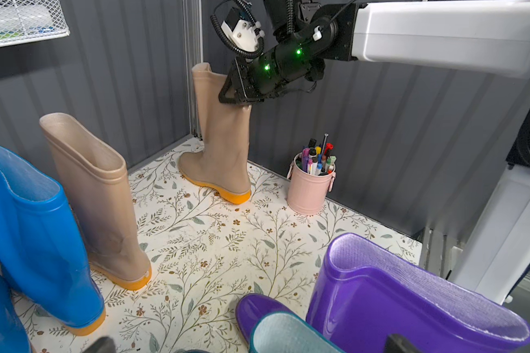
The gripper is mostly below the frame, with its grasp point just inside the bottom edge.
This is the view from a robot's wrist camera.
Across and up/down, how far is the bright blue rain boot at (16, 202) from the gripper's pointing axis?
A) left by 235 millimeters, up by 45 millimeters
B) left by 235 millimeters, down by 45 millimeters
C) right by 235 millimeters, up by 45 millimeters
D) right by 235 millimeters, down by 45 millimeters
B) left by 235 millimeters, down by 45 millimeters
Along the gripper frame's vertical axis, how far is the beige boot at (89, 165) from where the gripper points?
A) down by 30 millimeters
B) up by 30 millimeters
A) down by 30 millimeters
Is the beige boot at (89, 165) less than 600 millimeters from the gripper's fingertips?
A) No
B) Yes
B) Yes
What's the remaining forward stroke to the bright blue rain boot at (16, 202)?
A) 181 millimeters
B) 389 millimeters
A) 181 millimeters
